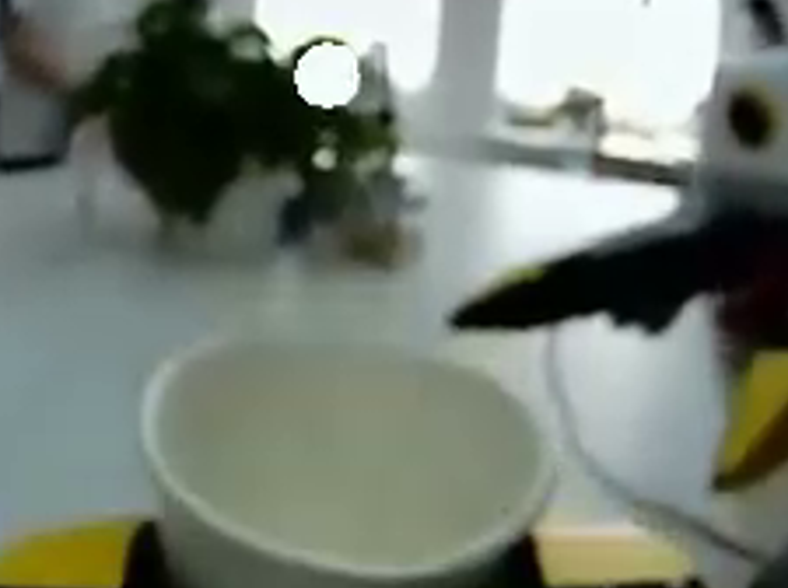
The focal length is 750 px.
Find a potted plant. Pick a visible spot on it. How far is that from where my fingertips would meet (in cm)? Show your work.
Where the fingertips would meet: at (293, 492), depth ≈ 12.4 cm
Potted plant: at (201, 106), depth ≈ 77.9 cm
Forward = object depth − fingertip depth = 77.9 − 12.4 = 65.5 cm
Right of the fingertips ≈ -11.1 cm
Down from the fingertips ≈ -15.5 cm
Distance = √(forward² + right² + down²) = √(65.5² + (-11.1)² + (-15.5)²) = 68.2 cm
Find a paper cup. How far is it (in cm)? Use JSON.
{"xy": [348, 491], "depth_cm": 12.6}
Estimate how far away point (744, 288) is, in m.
0.291
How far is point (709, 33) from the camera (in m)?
4.541
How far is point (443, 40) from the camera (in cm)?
544.4
